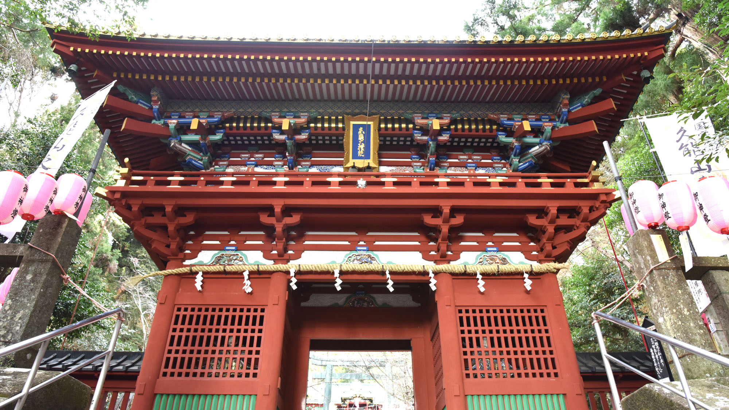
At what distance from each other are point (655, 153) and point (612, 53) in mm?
6861

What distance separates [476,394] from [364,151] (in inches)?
182

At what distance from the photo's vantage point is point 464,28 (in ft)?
66.7

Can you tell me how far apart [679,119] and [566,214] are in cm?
295

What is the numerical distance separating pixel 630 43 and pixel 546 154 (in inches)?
90.7

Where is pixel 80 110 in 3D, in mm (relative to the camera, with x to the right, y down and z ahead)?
(-4411, -1466, 6684)

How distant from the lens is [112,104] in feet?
24.8

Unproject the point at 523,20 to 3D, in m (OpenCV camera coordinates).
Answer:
(7.99, -9.27, 21.67)

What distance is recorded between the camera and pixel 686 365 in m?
5.44

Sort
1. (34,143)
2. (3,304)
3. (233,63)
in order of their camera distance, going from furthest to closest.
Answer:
(34,143) > (233,63) > (3,304)

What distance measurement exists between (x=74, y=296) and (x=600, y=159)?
13459 mm

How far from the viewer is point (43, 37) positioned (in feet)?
64.2

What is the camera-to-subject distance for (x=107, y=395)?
730 centimetres

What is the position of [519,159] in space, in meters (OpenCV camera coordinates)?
(3.05, -0.89, 8.45)

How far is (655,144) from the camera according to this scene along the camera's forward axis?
25.6 feet

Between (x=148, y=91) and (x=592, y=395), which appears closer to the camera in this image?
(x=592, y=395)

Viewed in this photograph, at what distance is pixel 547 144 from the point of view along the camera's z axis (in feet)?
26.6

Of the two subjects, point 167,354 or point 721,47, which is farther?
point 721,47

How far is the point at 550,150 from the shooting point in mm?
8328

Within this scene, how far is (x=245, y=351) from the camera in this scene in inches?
266

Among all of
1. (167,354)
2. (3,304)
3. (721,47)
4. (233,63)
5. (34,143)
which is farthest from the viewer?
(34,143)

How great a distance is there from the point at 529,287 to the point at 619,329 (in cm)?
893

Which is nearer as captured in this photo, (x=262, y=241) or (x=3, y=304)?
(x=3, y=304)
